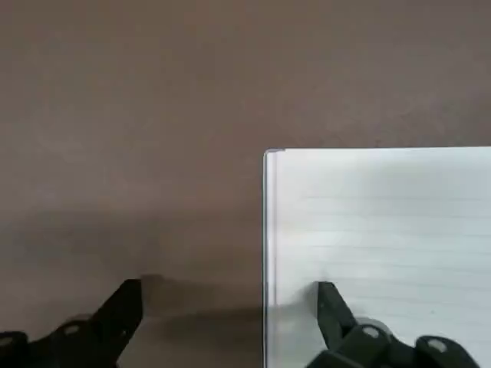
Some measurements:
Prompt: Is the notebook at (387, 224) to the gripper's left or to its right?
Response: Looks like right.

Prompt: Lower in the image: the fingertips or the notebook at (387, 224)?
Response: The fingertips are lower in the image.

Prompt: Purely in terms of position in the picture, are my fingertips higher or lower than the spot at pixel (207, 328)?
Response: The fingertips are higher in the picture.

